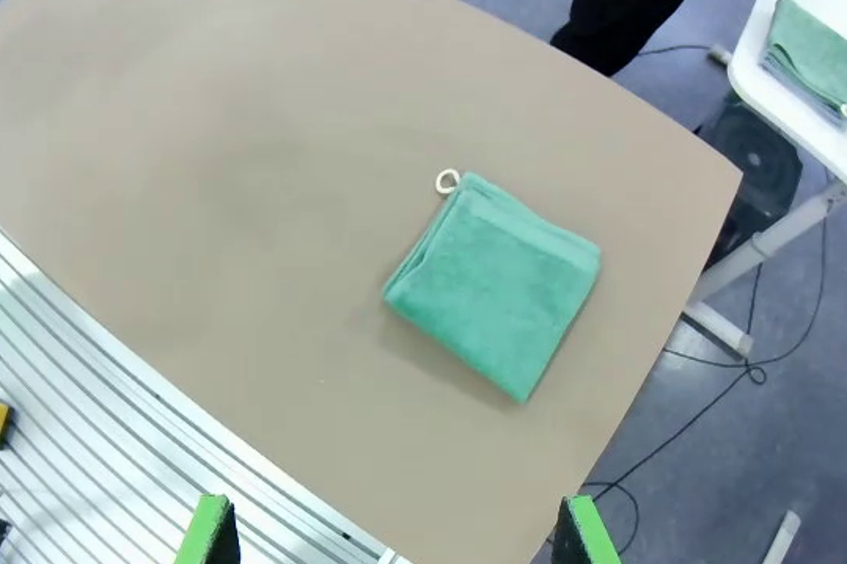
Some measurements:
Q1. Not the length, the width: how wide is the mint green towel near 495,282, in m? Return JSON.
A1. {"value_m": 0.169}

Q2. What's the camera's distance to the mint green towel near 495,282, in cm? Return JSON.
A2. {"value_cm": 55.4}

